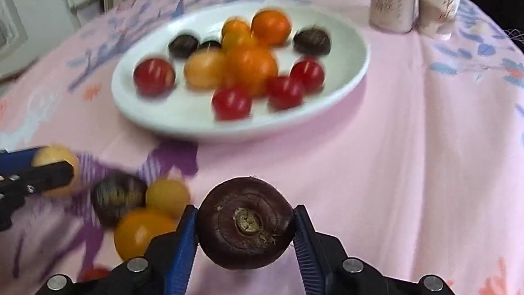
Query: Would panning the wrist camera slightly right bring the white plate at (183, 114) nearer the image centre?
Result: no
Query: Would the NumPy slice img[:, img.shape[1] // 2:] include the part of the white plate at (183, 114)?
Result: no
